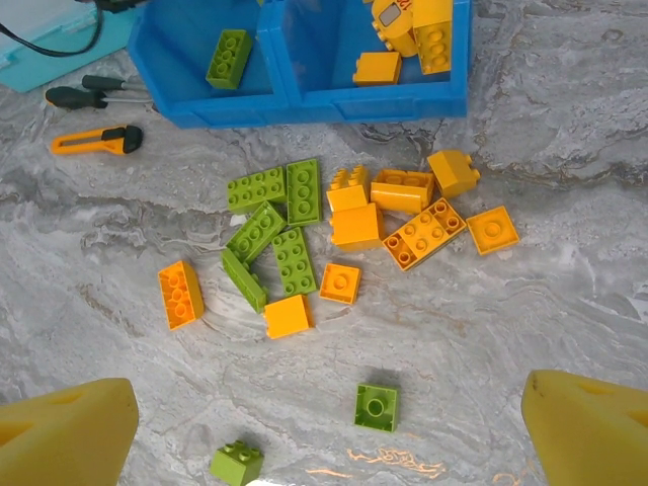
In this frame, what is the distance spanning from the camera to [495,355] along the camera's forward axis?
30.5 cm

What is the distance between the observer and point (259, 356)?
372 millimetres

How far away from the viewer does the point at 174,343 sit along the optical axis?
0.407 m

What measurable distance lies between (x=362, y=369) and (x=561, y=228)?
0.647 feet

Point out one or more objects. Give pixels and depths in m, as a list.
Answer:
- utility knife (96, 140): 0.504 m
- studded orange plate (425, 233): 0.326 m

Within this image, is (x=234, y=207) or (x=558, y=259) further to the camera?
(x=234, y=207)

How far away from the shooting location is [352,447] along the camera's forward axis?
0.325 m

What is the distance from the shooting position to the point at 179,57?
424mm

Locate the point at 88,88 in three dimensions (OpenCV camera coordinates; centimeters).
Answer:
(-32.8, -21.5, 54.2)

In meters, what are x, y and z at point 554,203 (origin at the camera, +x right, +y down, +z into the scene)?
(0.185, -0.033, 0.317)

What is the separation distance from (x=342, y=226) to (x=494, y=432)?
19.8 centimetres

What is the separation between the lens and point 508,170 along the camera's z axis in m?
0.334

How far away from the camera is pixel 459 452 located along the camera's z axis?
0.979 ft

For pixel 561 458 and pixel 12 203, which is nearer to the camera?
pixel 561 458

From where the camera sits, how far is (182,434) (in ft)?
1.245

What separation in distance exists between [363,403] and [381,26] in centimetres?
33.7

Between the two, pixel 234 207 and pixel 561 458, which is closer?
pixel 561 458

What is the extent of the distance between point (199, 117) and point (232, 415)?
29.8 centimetres
